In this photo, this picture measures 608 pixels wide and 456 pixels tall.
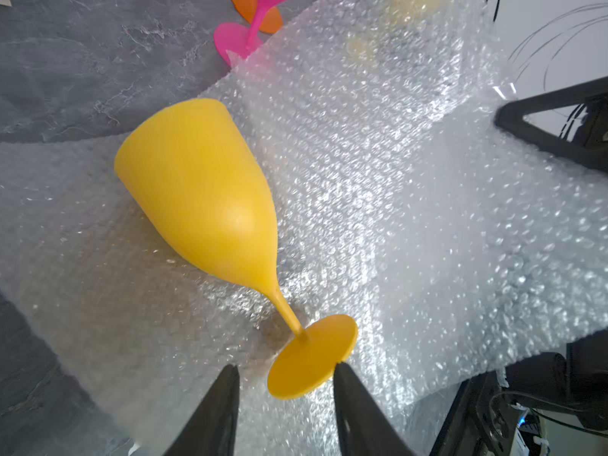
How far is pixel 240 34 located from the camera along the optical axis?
29.6cm

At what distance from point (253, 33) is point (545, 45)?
512mm

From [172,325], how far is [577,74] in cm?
68.0

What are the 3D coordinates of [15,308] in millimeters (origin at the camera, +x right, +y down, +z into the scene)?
(-160, 42, 129)

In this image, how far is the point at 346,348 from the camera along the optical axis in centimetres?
15.2

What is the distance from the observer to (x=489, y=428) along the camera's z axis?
31.1 centimetres

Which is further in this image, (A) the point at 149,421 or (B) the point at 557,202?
(B) the point at 557,202

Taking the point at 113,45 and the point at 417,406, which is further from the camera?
the point at 417,406

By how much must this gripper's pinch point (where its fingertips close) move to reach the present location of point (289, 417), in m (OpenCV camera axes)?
(-0.004, 0.085, 0.099)

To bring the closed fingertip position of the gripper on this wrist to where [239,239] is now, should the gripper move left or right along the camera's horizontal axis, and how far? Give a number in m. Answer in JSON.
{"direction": "left", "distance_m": 0.030}

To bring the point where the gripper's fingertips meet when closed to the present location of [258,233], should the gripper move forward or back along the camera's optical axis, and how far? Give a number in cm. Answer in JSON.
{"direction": "forward", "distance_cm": 5.5}

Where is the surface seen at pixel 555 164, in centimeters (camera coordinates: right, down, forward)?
(16.5, -3.9, 18.2)

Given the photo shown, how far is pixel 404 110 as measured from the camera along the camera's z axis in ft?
0.644

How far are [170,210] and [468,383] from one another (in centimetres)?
38.9

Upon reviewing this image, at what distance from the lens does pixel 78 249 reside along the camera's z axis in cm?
15.2

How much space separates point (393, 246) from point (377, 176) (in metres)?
0.053

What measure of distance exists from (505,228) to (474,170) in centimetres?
4.3

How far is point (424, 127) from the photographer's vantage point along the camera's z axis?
19.7cm

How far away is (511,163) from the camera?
18.7 centimetres

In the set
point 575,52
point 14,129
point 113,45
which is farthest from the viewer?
point 575,52

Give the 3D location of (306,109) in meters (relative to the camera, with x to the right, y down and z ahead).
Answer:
(0.001, -0.088, 0.204)

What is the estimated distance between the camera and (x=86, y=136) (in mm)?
174

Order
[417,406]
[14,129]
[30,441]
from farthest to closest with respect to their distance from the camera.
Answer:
[417,406], [14,129], [30,441]

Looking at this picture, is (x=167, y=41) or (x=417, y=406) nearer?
(x=167, y=41)

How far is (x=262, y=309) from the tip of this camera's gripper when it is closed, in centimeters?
11.2

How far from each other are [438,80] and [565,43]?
18.18 inches

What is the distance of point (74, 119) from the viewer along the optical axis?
0.172m
